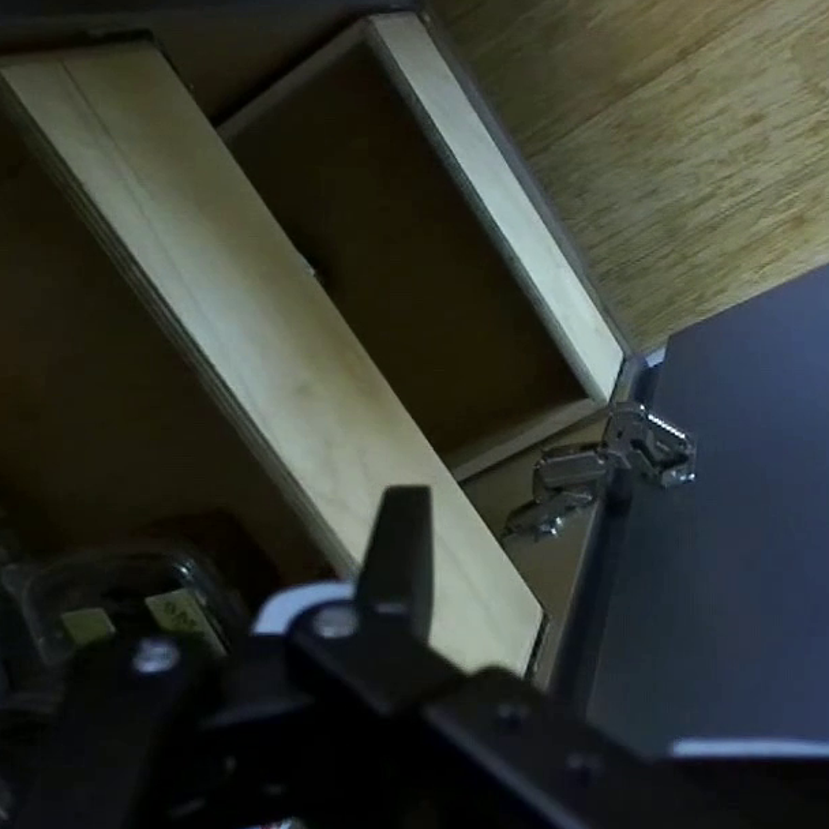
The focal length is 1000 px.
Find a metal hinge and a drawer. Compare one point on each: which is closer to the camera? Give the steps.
Metal hinge: pixel (646, 446), depth ≈ 60.7 cm
Drawer: pixel (393, 184), depth ≈ 75.0 cm
Compare the depths: 60.7 < 75.0
Closer: metal hinge
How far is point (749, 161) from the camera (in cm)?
90.7
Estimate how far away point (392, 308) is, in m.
0.792
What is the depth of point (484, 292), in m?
0.767
